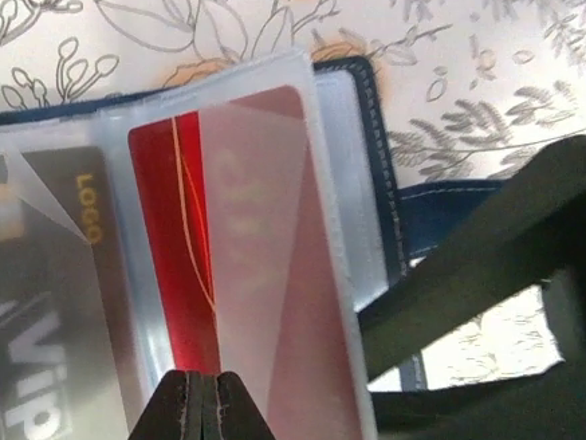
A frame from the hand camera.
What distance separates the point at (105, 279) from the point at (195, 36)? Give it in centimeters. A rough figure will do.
They're about 7 cm apart.
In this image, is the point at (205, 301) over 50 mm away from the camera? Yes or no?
yes
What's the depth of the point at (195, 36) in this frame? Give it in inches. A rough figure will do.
Estimated at 6 in.
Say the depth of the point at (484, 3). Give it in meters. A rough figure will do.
0.19 m, roughly.
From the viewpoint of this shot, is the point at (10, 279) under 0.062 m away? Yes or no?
no
